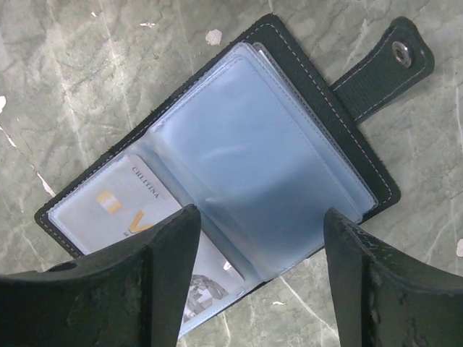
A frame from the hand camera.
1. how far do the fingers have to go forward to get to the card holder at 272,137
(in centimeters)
That'd be 2.0 cm.
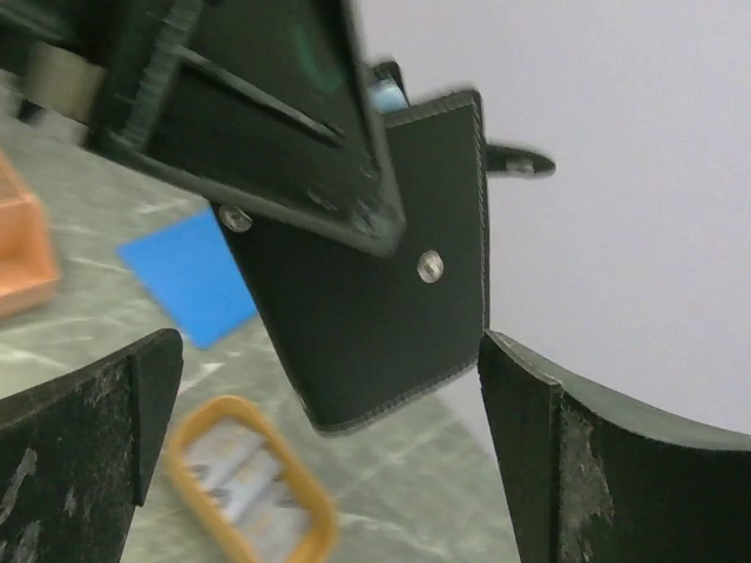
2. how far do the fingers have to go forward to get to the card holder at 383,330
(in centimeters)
That'd be 0.7 cm.
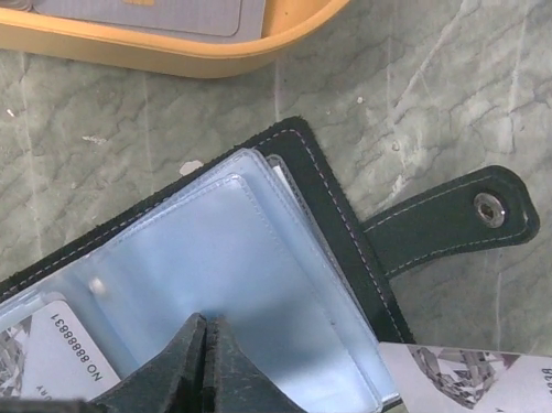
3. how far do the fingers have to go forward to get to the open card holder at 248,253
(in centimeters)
That'd be 1.3 cm.
